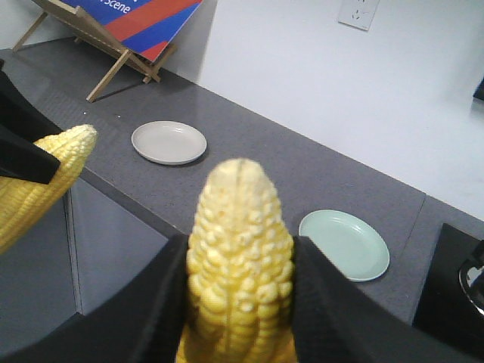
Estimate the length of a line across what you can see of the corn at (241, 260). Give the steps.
Real size ≈ 3.0 cm
Edge pixels: (187, 260), (290, 260)
Size in pixels = 290 - 187 = 103 px
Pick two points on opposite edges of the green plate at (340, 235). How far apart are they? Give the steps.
Real size ≈ 19.6 cm
Edge pixels: (314, 211), (382, 273)
Size in pixels = √((382 - 314)² + (273 - 211)²) = 92 px
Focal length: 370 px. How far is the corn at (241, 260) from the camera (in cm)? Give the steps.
Depth = focal length × real size / size in pixels = 370 × 3.0 / 103 = 10.8 cm
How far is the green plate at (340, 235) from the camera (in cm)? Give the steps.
Depth = focal length × real size / size in pixels = 370 × 19.6 / 92 = 78.8 cm
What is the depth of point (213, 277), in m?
0.102
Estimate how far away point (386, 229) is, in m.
0.911
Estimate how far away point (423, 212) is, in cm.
99.3
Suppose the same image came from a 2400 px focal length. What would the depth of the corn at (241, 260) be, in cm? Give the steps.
Depth = focal length × real size / size in pixels = 2400 × 3.0 / 103 = 69.9 cm
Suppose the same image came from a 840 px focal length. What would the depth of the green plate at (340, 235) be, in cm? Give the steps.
Depth = focal length × real size / size in pixels = 840 × 19.6 / 92 = 179.0 cm
